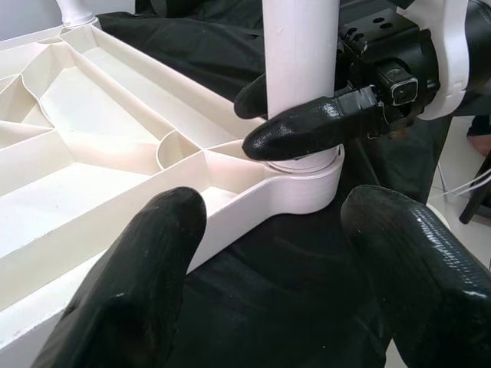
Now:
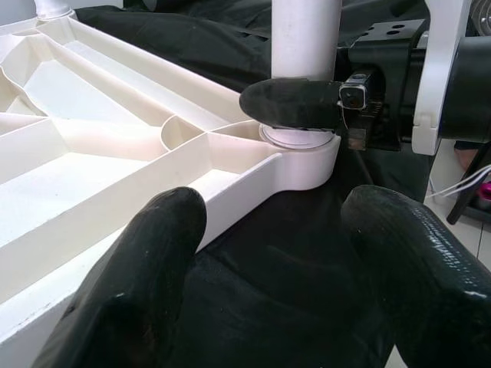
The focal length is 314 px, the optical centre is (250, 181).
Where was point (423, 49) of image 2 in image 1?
moved
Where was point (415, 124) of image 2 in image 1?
moved
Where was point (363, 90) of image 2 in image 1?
moved
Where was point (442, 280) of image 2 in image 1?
on the gripper
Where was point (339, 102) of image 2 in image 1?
moved
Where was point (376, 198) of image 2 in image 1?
on the gripper
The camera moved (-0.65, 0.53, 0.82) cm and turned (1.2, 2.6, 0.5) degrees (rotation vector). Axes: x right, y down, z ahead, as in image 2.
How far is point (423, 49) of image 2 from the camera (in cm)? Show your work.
Same point in image 1: it moved, so can't triangulate
Depth by eye ≈ 12.1 cm
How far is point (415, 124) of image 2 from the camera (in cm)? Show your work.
Same point in image 1: it moved, so can't triangulate
Depth by eye ≈ 12.3 cm
